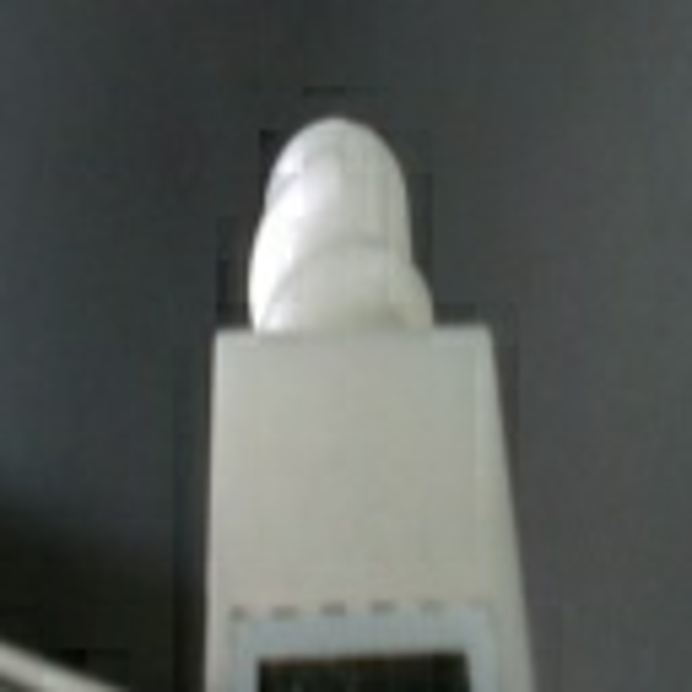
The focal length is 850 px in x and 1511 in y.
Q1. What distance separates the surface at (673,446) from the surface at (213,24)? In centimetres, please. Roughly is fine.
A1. Straight line: 11 centimetres.

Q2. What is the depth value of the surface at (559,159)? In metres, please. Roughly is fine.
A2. I'd say 0.18 metres.

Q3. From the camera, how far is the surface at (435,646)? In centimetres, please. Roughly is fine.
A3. Looks like 7 centimetres.

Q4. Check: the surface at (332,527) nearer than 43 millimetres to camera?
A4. no

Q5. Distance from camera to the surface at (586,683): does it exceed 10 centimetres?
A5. yes

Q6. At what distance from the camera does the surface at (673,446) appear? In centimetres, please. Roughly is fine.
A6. Maybe 19 centimetres.

